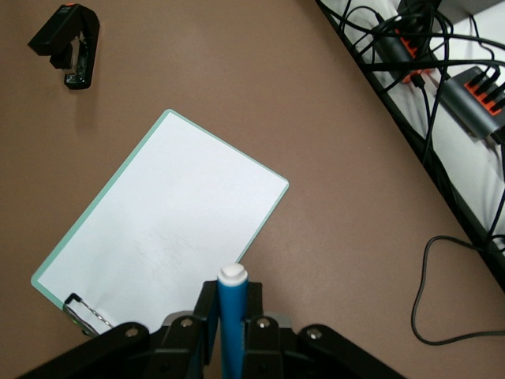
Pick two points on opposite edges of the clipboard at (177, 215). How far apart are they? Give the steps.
True span ≈ 30.7 cm
Edge pixels: (85, 330), (233, 147)
Apparent span = √((233 − 85)² + (330 − 147)²) = 235 px
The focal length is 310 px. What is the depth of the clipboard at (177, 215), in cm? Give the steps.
Depth = focal length × true span / apparent span = 310 × 30.7 / 235 = 40.5 cm
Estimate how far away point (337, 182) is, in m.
0.419
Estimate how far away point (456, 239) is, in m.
0.384
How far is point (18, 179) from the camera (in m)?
0.453
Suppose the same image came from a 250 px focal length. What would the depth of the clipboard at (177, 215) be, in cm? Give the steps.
Depth = focal length × true span / apparent span = 250 × 30.7 / 235 = 32.7 cm
